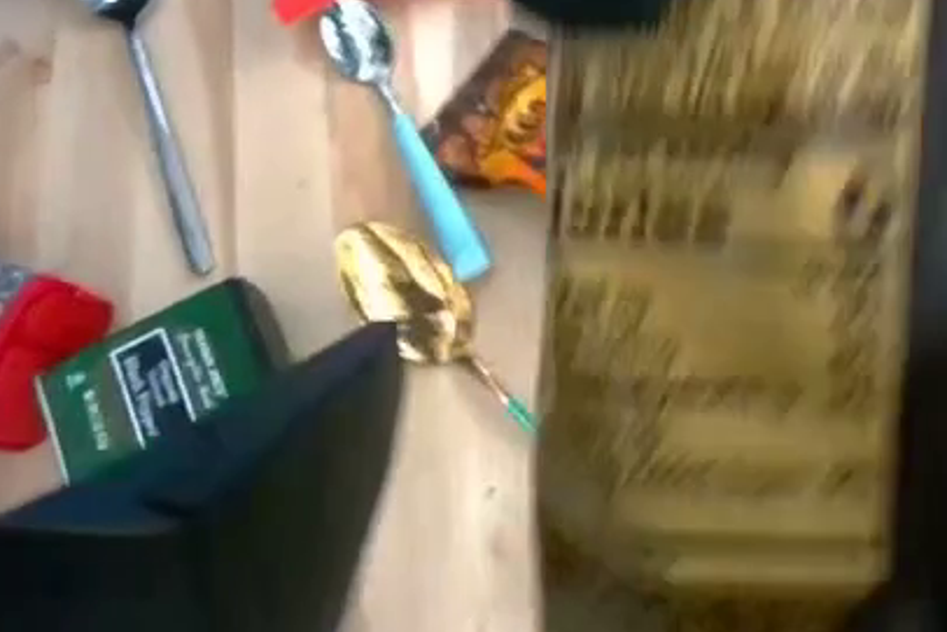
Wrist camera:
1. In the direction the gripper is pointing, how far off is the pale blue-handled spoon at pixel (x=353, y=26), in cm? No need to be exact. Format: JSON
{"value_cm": 26}
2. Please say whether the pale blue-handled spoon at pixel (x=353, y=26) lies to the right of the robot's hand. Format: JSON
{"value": false}
